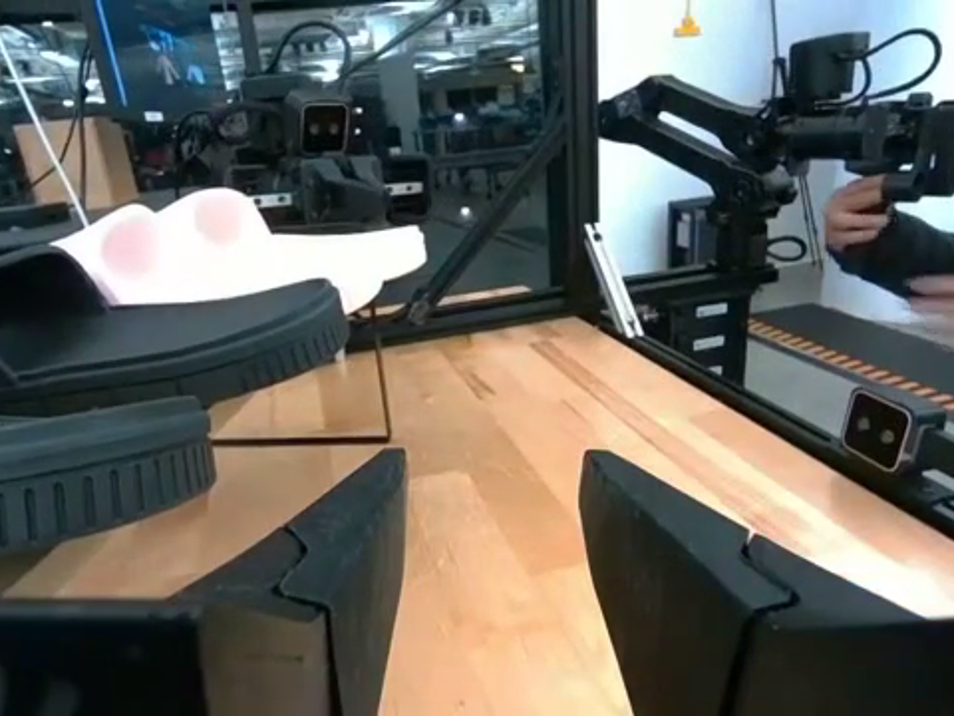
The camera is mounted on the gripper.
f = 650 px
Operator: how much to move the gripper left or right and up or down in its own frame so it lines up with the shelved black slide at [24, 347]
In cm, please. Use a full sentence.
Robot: The sideways and vertical offset from the gripper's axis to the shelved black slide at [24, 347] is 17.4 centimeters to the left and 2.4 centimeters down.
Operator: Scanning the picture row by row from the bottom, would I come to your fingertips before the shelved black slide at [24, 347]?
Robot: Yes.
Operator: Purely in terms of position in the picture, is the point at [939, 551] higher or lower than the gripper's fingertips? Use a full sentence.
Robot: The point at [939, 551] is lower in the picture.
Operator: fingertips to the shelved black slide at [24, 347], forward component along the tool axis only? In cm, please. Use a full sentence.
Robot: Depth-wise, along the approach, the shelved black slide at [24, 347] lies in front of the fingers by 14.2 centimeters.
